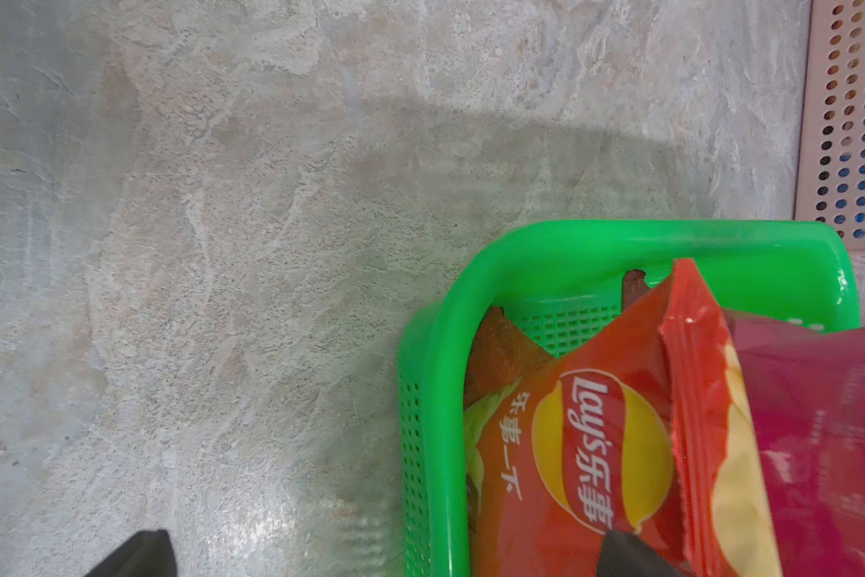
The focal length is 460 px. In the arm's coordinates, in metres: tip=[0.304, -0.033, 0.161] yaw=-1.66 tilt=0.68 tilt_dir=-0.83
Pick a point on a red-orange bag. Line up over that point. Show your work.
Red-orange bag: at (572, 470)
Spot straight below the gripper: (241, 400)
Gap right in the picture ≈ 0.069 m
Gap up in the picture ≈ -0.001 m
Picture right, in the arm's axes = (cos(yaw), sin(yaw)) = (cos(-1.66), sin(-1.66)) = (-0.089, -0.996)
Picture up, in the arm's axes = (-sin(yaw), cos(yaw)) = (0.996, -0.089)
Move = gap right × picture right + gap up × picture up = 0.069 × (-0.089, -0.996) + (-0.001) × (0.996, -0.089) = (-0.007, -0.069) m
New position = tip + move = (0.304, -0.033) + (-0.007, -0.069) = (0.297, -0.102) m
Length of the move = √((-0.007)² + (-0.069)²) = 0.069 m
Already lined up (within 0.02 m)? 0.069 ≥ 0.02, so no
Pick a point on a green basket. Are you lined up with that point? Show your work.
Green basket: at (746, 256)
Spot straight below the gripper: (241, 400)
Gap right in the picture ≈ 0.274 m
Gap up in the picture ≈ 0.069 m
Picture right, in the arm's axes = (cos(yaw), sin(yaw)) = (cos(-1.66), sin(-1.66)) = (-0.089, -0.996)
Picture up, in the arm's axes = (-sin(yaw), cos(yaw)) = (0.996, -0.089)
Move = gap right × picture right + gap up × picture up = 0.274 × (-0.089, -0.996) + 0.069 × (0.996, -0.089) = (0.044, -0.279) m
New position = tip + move = (0.304, -0.033) + (0.044, -0.279) = (0.348, -0.312) m
Length of the move = √(0.044² + (-0.279)²) = 0.282 m
Lined up (within 0.02 m)? 0.282 ≥ 0.02, so no
